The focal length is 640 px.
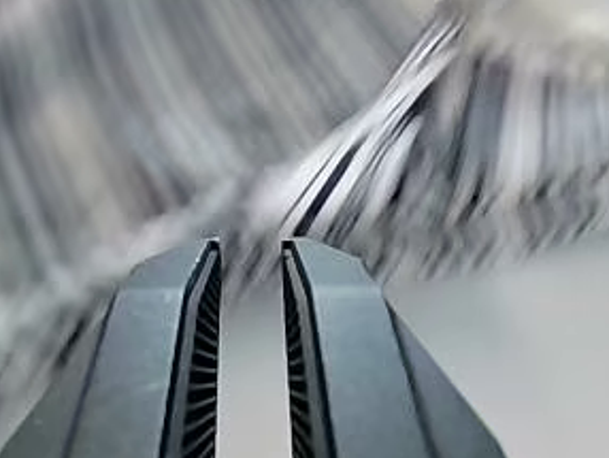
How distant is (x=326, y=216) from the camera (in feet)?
0.585

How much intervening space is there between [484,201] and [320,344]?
140 mm

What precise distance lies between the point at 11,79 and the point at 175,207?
2.61 inches

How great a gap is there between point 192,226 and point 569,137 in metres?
0.134

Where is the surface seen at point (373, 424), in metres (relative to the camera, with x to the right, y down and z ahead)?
(0.007, 0.019, 0.063)

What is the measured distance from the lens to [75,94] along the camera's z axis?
0.627 feet

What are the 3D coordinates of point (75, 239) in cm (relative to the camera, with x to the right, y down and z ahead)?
(-5.8, 0.3, 16.1)

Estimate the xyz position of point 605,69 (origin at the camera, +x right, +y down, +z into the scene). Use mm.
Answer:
(115, -61, 255)

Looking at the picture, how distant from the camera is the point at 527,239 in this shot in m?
0.201

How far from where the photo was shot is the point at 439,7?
0.262m

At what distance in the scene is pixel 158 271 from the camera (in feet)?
0.265

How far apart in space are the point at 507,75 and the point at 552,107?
0.066 feet

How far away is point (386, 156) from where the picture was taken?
7.70 inches

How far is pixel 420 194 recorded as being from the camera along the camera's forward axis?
0.192 metres

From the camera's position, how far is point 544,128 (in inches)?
8.79

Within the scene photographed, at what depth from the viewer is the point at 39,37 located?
0.201 m

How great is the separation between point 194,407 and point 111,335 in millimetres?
13
